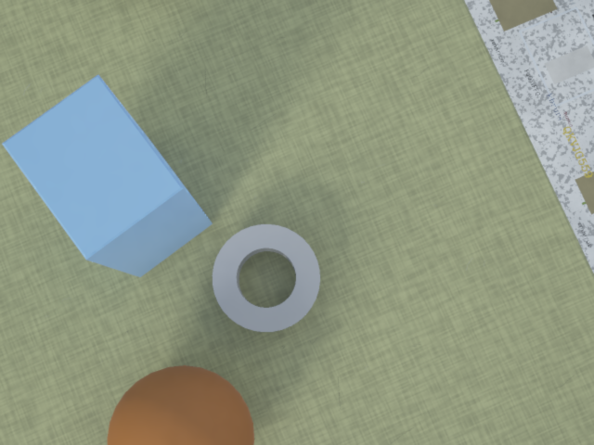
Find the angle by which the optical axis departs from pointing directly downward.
7 deg

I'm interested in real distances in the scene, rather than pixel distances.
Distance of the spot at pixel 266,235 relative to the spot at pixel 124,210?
0.118 metres

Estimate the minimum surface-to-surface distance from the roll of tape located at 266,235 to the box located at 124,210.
0.015 metres

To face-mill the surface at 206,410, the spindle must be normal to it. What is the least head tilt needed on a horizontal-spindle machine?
53 deg

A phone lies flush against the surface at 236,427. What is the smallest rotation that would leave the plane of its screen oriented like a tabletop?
56 deg

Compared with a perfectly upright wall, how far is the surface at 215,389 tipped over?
28 deg

